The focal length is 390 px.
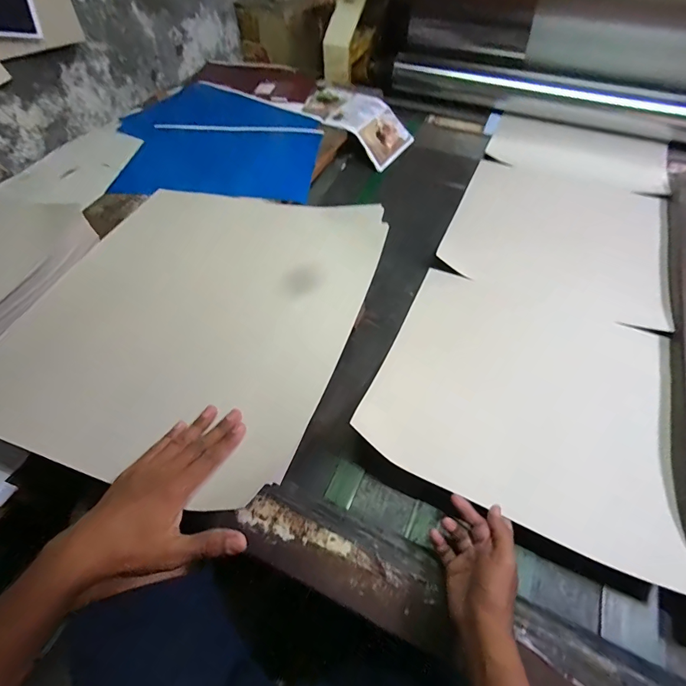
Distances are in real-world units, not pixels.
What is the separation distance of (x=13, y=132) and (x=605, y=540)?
52.90 inches

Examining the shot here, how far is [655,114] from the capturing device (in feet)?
3.524

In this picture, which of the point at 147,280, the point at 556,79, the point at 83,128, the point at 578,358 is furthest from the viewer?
the point at 556,79

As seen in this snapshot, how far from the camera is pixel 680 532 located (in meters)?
0.485

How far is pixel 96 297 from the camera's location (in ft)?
1.883

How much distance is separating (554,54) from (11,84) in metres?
1.316

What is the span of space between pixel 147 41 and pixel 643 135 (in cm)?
140.3

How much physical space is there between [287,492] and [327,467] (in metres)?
0.066

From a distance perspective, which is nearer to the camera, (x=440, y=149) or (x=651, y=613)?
(x=651, y=613)

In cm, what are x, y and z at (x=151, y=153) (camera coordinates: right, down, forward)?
(-48.0, -47.5, 97.9)

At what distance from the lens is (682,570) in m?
0.454

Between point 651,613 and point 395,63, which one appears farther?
point 395,63

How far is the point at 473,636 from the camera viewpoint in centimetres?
38.8

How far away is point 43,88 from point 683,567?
143.3 cm

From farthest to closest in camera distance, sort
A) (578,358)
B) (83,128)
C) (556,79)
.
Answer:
(556,79) → (83,128) → (578,358)

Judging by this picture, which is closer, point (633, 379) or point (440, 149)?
point (633, 379)

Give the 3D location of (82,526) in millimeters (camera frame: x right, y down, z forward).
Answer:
(-221, 156, 332)

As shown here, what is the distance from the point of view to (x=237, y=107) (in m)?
1.084

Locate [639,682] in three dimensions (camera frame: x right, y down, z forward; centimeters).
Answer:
(31.6, 36.2, 41.7)

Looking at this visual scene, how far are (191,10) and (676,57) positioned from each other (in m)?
1.337

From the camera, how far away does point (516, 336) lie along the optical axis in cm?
73.9

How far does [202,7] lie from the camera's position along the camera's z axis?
1.217 m

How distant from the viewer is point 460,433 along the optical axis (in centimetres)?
62.5
